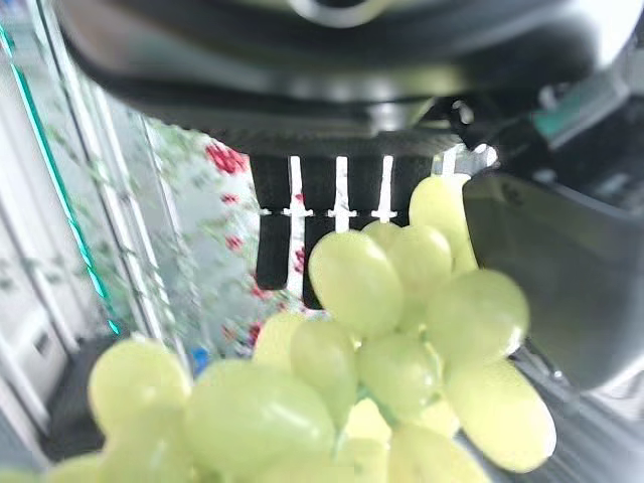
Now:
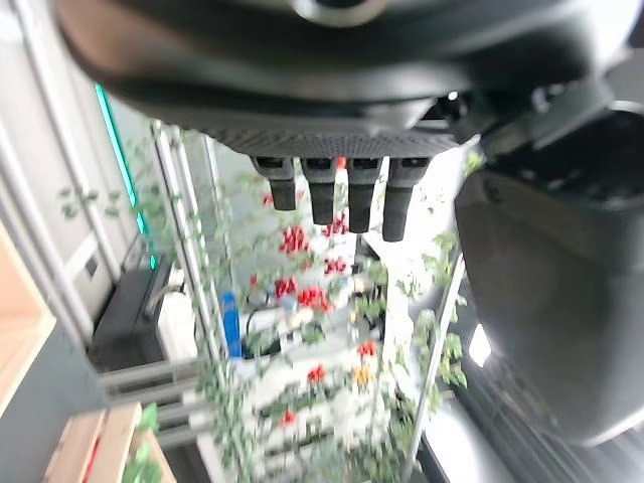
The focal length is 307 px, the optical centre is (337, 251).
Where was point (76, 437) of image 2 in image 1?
out of view
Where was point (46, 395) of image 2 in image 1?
out of view
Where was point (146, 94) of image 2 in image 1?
on the gripper
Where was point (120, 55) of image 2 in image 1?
on the gripper
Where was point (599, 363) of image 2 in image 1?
moved
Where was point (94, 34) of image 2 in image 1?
on the gripper
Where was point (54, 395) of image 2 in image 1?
out of view
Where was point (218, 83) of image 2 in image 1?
on the gripper
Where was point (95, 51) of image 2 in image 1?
on the gripper
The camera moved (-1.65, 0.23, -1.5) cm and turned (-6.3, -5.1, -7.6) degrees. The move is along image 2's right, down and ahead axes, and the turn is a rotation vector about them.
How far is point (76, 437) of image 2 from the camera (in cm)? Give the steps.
Match in image 1: out of view, so can't triangulate
Estimated depth ≈ 60.1 cm
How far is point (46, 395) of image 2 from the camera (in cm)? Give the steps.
Match in image 1: out of view, so can't triangulate
Estimated depth ≈ 58.7 cm
